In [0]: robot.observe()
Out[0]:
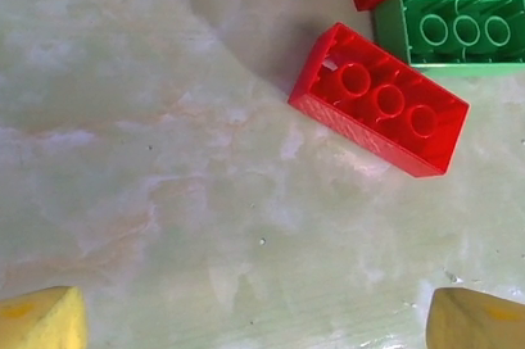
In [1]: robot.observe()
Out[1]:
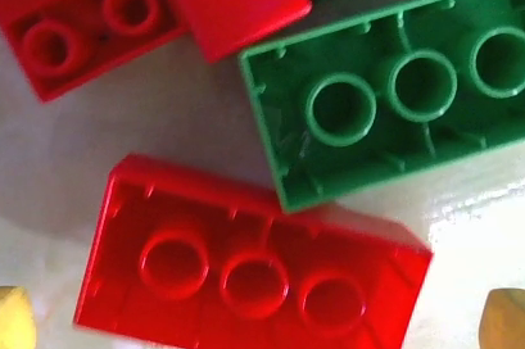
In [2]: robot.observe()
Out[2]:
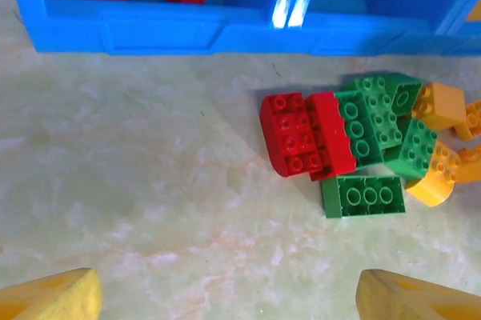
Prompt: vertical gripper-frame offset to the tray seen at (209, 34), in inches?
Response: 2 inches up

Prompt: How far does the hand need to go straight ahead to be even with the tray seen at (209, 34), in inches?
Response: ~6 inches

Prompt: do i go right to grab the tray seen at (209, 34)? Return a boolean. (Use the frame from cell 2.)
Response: false

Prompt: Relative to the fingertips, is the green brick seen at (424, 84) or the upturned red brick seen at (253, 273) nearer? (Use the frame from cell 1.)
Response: the upturned red brick

